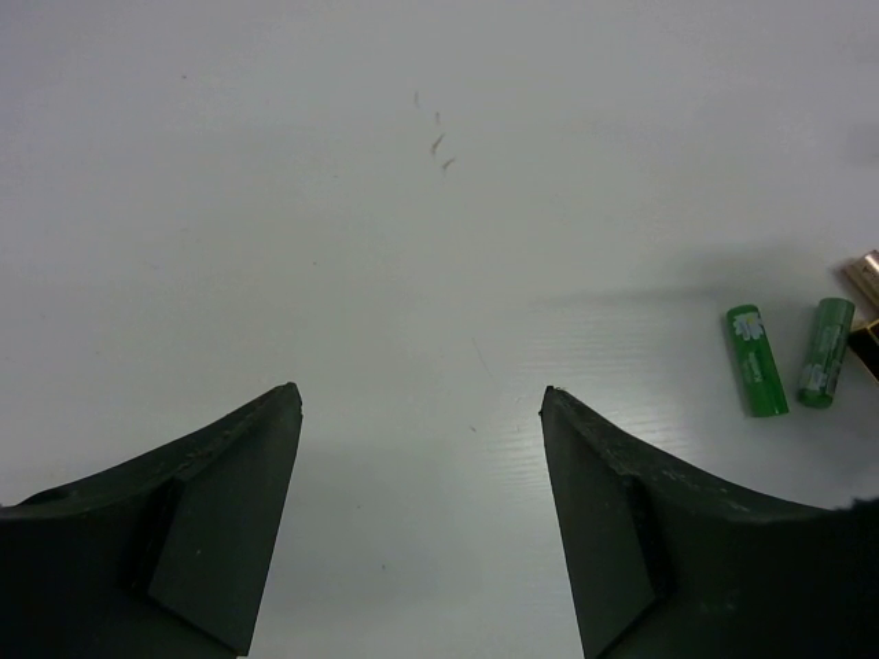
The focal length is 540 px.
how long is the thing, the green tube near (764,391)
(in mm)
67 millimetres
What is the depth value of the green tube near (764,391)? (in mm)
314 millimetres
